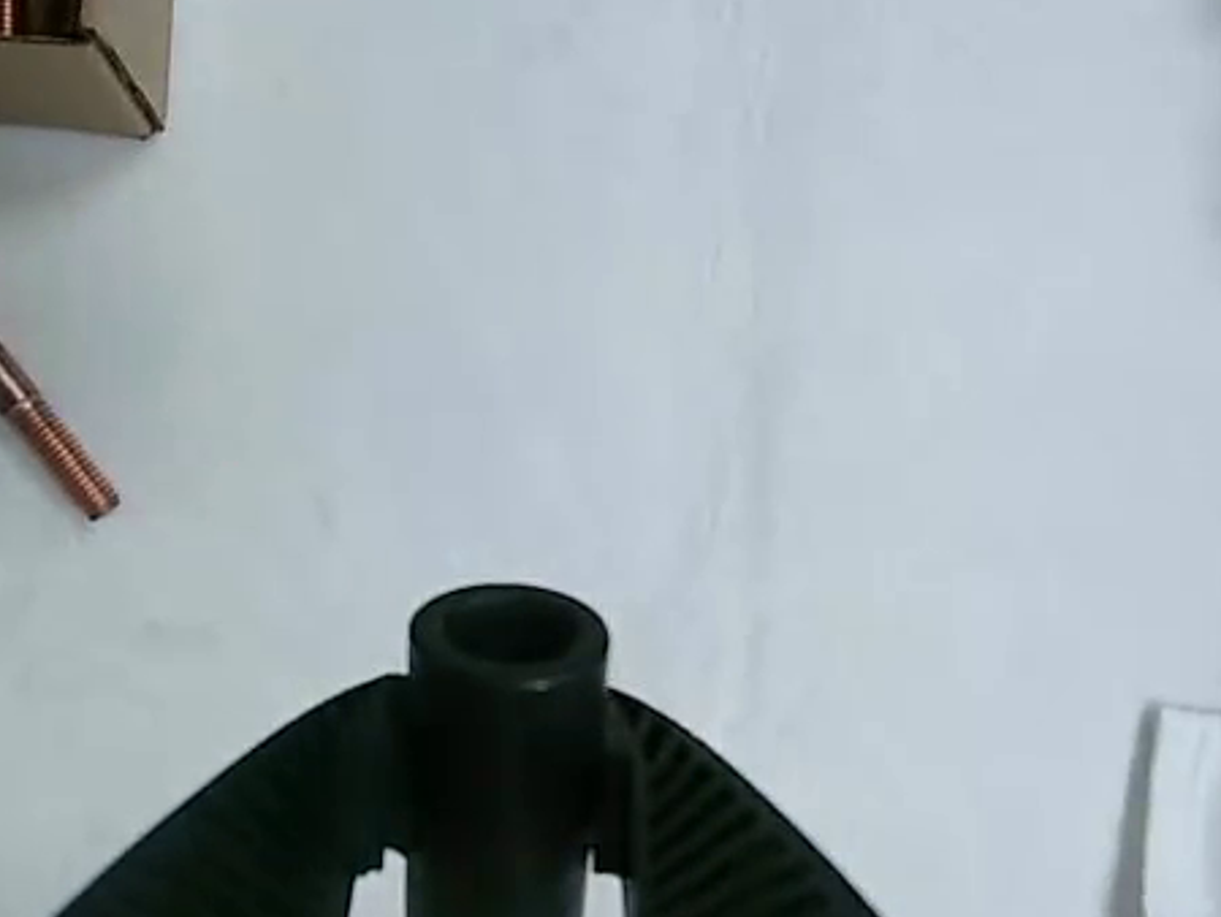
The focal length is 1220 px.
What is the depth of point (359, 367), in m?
0.28
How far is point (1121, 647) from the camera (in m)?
0.28
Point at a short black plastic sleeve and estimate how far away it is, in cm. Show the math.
Location: (506, 769)
Opposite edges: (412, 779), (607, 790)
Apparent size = sqrt((607 - 412)^2 + (790 - 779)^2) = 195 px
Physical size: about 2.0 cm
Depth = focal length * physical size / apparent size = 1220 * 2.0 / 195 = 12.5 cm
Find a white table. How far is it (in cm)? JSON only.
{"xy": [788, 305], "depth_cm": 27.9}
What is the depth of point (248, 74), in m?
0.27
